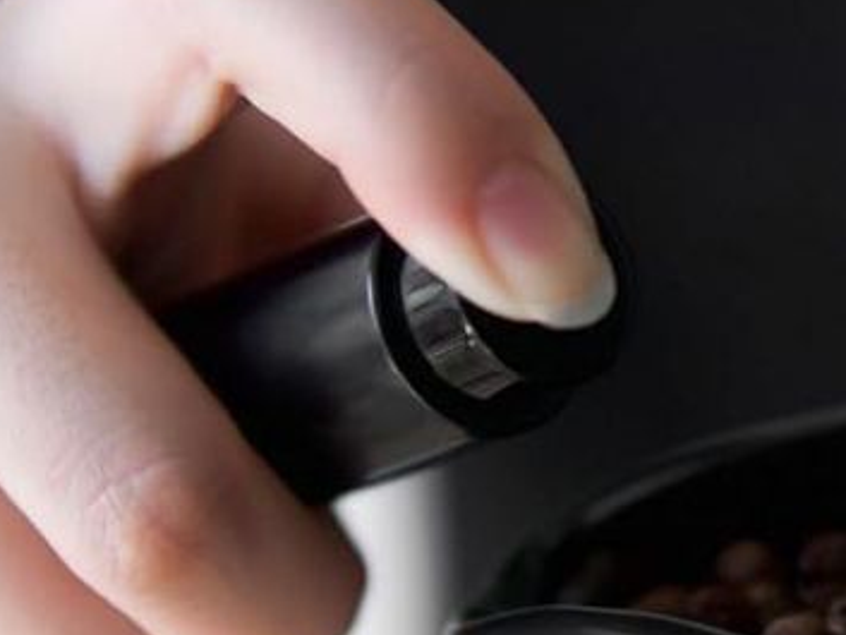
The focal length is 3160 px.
Please tell me the depth of the scoop handle as seen from the camera. Reply in plain English.
Answer:
From where the picture was taken, the scoop handle is about 32.5 cm away.
What depth would a depth sensor at the camera report for the point at (1,140)? Reply in plain English.
Answer:
The point at (1,140) appears at a camera distance of 34.8 cm.
Tell me the distance between the camera and the point at (315,73). Reply in plain English.
Answer:
The photo places the point at (315,73) at a depth of 31.0 cm.
Could you estimate how far the point at (662,523) is from the camera? Reply in plain English.
Answer:
Looking through the camera, the point at (662,523) is about 35.3 cm away.
What depth does the camera see the point at (20,149) at? Reply in plain English.
Answer:
The camera is separated from the point at (20,149) by 34.8 cm.
Estimate, in the real 3D scene, the distance from the scoop handle at (372,360) to the point at (315,73). Reply in plain English.
Answer:
The actual distance between the scoop handle at (372,360) and the point at (315,73) is close to 3.1 cm.
